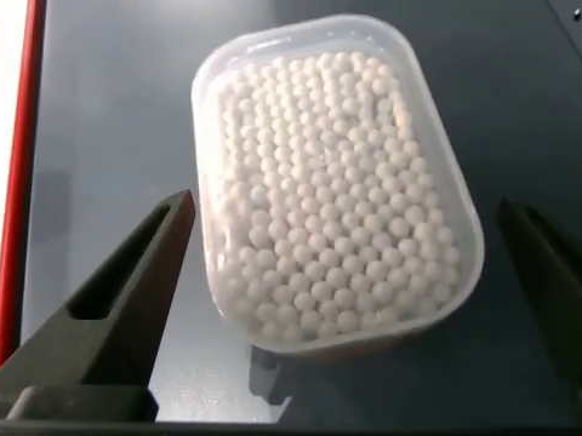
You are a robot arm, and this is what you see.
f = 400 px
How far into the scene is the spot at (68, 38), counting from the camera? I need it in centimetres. 25.3
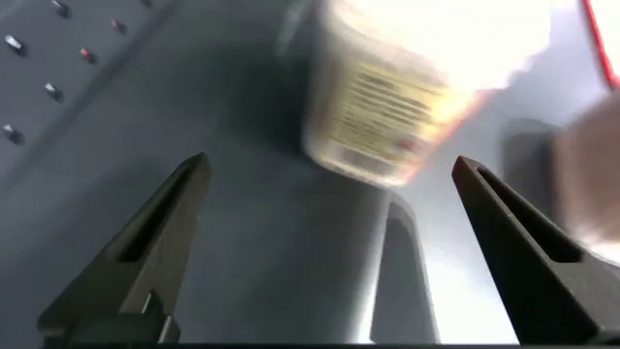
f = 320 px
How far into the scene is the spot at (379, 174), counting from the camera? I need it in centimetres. 14.9
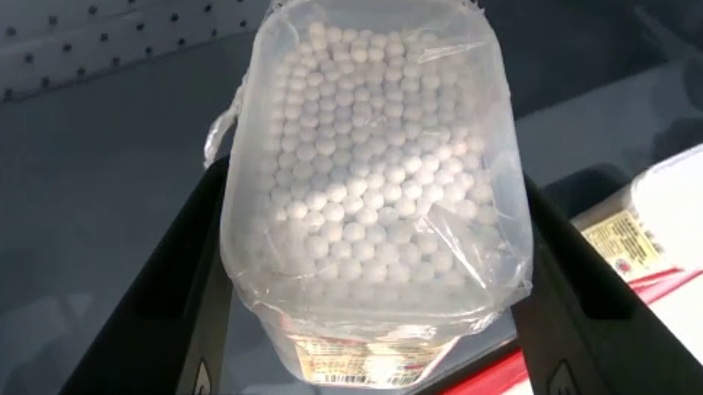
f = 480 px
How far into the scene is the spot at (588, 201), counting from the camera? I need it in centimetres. 36.1
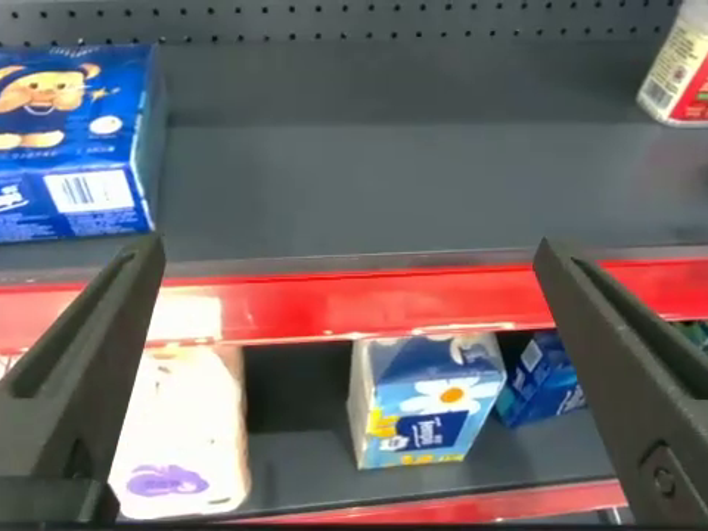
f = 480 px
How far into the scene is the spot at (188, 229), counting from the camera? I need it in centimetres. 28.6
